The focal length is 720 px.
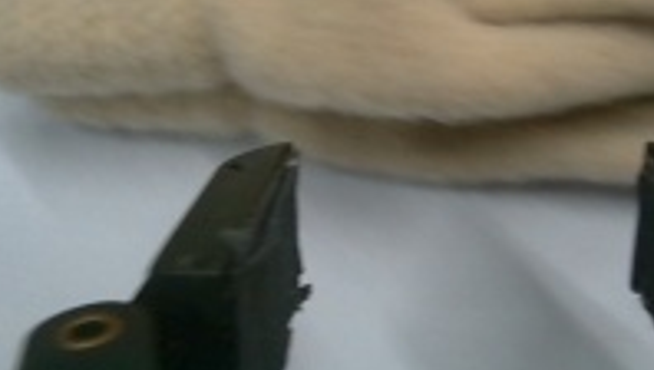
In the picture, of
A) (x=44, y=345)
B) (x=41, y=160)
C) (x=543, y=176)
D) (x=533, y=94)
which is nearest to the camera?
(x=44, y=345)

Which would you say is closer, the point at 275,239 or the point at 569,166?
the point at 275,239

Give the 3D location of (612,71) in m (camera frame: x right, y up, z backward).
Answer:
(0.049, 0.019, -0.118)

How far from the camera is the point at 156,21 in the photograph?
0.130 meters

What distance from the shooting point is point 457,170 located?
0.456 ft

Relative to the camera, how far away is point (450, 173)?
0.140 m

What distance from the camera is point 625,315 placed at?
0.127 meters

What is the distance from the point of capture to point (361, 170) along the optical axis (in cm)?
14.7

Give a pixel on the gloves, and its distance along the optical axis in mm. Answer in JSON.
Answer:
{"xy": [454, 11], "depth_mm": 117}

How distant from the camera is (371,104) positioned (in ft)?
0.390

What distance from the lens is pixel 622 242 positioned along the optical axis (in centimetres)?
13.3

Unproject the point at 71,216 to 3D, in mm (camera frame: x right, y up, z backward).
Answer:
(-53, -6, -157)

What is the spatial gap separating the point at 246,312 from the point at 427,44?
2.37 inches

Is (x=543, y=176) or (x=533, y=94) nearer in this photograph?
(x=533, y=94)

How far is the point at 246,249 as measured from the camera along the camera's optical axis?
2.92 inches

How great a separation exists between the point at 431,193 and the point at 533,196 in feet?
0.068

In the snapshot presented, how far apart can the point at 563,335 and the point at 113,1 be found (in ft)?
0.332

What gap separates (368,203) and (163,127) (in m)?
0.046
